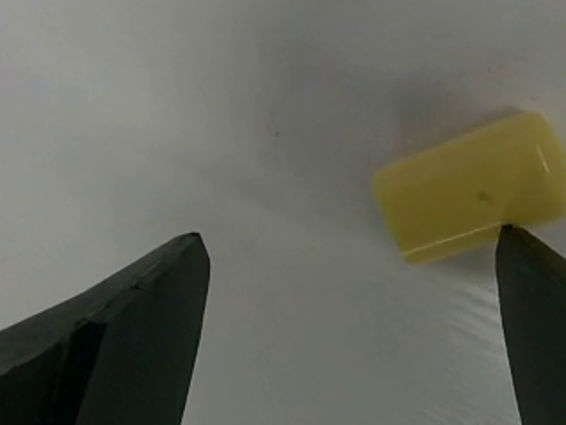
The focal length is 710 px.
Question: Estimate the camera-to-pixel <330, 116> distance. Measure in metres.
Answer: 0.169m.

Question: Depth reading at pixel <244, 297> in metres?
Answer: 0.194m.

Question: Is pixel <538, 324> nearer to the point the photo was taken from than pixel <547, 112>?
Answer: Yes.

